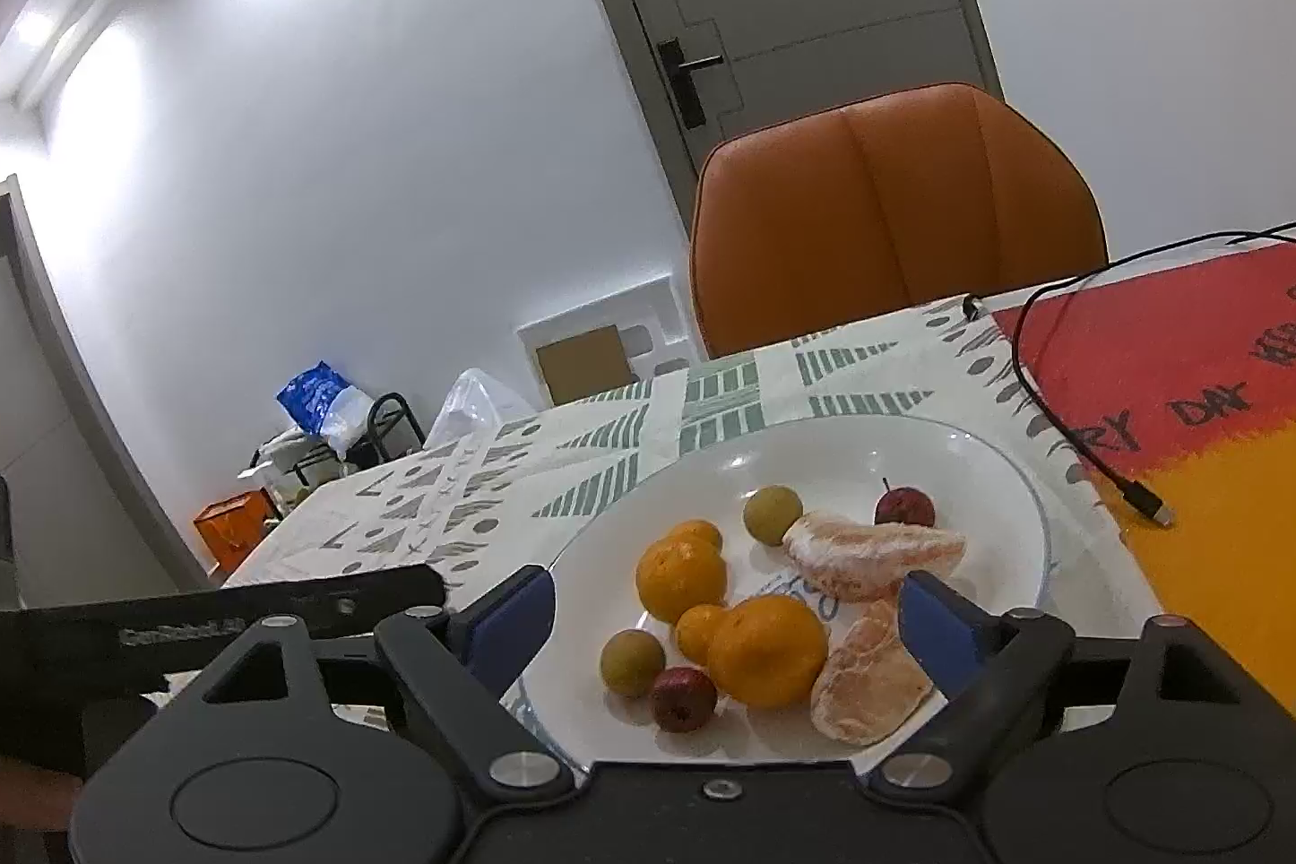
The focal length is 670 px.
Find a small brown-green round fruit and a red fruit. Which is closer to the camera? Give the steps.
Small brown-green round fruit: at (775, 506), depth ≈ 29.6 cm
Red fruit: at (681, 696), depth ≈ 21.7 cm
Comparison: 21.7 < 29.6
Closer: red fruit
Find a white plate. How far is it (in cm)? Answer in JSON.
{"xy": [835, 462], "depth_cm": 31.3}
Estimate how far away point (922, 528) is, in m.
0.25
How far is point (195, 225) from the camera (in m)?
1.65
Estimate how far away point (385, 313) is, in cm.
179.5
